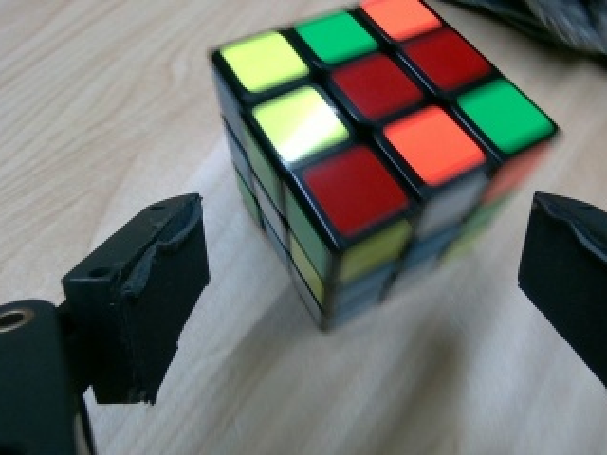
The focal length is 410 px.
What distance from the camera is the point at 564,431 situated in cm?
10.3

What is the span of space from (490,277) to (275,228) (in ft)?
0.226

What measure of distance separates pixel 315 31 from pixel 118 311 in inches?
2.86

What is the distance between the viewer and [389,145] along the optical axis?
8.1 cm

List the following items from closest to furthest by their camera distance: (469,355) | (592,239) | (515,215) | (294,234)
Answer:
(592,239)
(294,234)
(469,355)
(515,215)

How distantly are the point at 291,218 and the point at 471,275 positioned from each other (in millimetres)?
68

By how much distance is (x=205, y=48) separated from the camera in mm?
179

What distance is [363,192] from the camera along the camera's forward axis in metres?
0.077

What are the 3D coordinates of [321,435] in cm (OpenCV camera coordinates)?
(0.5, 5.3, 10.5)

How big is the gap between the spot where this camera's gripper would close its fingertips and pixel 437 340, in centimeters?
3.7

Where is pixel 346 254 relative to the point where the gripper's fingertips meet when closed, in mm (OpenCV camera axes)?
(-11, 3, -35)

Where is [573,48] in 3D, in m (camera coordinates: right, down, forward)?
(0.122, -0.081, 0.176)

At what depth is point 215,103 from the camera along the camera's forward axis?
163 mm

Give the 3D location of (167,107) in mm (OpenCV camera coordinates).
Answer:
(-52, -46, 163)

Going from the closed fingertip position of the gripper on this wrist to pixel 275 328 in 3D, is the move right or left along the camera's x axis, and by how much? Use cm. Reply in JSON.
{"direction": "left", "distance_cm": 2.6}

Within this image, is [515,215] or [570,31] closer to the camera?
[515,215]

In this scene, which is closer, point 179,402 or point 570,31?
point 179,402

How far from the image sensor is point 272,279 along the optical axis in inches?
4.99

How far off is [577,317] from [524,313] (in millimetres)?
53

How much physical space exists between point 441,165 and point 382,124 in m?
0.015

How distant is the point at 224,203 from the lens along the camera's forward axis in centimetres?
14.1

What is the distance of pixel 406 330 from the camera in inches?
4.63

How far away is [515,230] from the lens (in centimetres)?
13.2

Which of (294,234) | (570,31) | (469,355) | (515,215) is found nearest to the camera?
(294,234)

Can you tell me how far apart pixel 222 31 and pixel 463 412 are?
0.175 m

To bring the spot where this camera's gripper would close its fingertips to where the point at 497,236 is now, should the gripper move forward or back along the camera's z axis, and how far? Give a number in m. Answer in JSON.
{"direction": "forward", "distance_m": 0.021}

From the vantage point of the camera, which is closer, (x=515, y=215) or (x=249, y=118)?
(x=249, y=118)
